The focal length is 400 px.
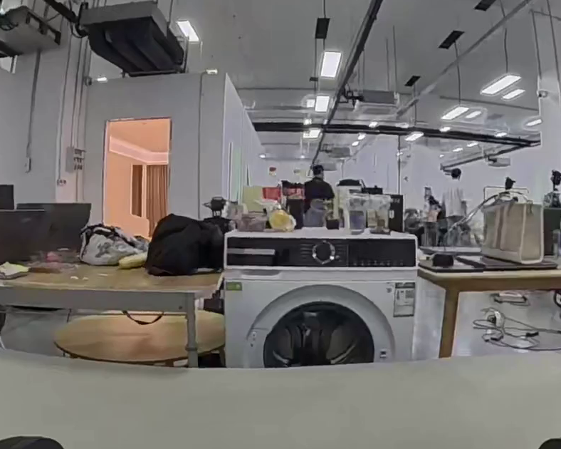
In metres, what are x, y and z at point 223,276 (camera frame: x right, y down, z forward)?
(-0.168, 0.153, 1.179)

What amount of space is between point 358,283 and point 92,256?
857 mm

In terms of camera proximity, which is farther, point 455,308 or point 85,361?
point 455,308

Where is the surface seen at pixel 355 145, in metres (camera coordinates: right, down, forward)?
(1.498, -1.605, 7.953)

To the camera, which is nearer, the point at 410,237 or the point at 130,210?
the point at 410,237

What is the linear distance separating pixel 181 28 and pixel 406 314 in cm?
705.6

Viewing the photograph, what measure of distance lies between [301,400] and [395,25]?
8.304 meters

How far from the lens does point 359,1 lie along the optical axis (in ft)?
21.655

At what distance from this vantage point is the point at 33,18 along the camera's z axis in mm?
4411

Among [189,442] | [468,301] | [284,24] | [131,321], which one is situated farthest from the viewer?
[284,24]

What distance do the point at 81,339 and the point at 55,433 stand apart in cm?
100.5

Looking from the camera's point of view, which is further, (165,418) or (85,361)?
(85,361)

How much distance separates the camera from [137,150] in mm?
6253

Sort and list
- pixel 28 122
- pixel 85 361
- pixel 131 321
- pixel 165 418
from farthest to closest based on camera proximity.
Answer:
pixel 28 122 > pixel 131 321 > pixel 85 361 > pixel 165 418

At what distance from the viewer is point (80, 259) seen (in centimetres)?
127.6

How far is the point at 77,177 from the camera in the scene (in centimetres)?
586.3

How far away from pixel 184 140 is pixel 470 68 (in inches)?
230.36

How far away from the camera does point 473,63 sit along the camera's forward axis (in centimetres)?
727.3

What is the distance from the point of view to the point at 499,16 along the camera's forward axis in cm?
642.4

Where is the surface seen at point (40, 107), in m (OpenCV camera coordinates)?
(-3.621, -1.789, 5.291)

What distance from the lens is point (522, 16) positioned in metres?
5.616

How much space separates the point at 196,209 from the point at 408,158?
4276 millimetres

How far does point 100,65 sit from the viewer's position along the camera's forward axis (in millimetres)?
6101
